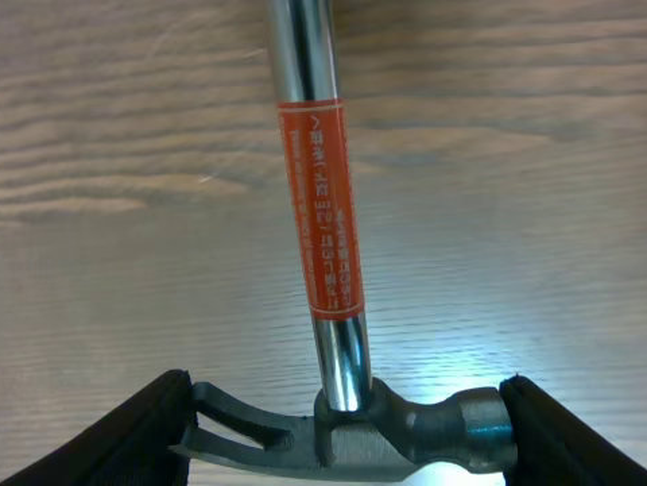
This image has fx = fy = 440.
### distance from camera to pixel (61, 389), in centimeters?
It's 28.2 centimeters away.

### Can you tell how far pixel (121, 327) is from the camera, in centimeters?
Pixel (121, 327) sits about 26.8 centimeters away.

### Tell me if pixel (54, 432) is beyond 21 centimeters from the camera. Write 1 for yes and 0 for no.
1

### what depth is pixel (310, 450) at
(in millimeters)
Depth: 87 millimeters.

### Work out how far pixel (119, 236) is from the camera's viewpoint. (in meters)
It's 0.258 meters away.

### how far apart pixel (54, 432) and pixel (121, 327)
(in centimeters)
The distance is about 9.0 centimeters.

